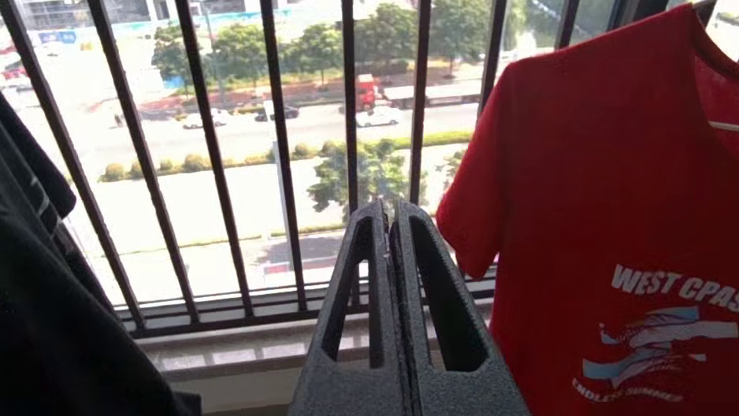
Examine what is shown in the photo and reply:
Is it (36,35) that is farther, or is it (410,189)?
(410,189)

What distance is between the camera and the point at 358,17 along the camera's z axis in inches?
36.35

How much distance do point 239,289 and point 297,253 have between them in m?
0.204

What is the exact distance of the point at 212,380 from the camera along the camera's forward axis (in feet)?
4.280

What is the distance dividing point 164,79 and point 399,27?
438 millimetres

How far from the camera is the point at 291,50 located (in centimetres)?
94.0

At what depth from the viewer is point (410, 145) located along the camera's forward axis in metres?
1.112

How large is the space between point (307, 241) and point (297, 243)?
35 millimetres

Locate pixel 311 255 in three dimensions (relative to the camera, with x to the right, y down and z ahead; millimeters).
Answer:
(-150, 122, 1295)

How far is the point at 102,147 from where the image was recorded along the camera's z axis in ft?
3.323

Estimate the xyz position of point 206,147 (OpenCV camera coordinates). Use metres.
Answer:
(-0.334, -0.122, 1.044)

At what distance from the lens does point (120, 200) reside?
110.5 centimetres

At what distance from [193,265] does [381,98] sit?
627 millimetres

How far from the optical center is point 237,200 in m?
1.153

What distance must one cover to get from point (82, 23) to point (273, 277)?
721 mm

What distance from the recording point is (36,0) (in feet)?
2.694

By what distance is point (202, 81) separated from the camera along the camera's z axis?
0.948m

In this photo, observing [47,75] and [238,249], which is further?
[238,249]

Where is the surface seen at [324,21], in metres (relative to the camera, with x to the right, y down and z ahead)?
(-0.082, -0.324, 0.918)

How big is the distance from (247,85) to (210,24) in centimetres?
12.6

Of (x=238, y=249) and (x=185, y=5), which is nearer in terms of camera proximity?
(x=185, y=5)
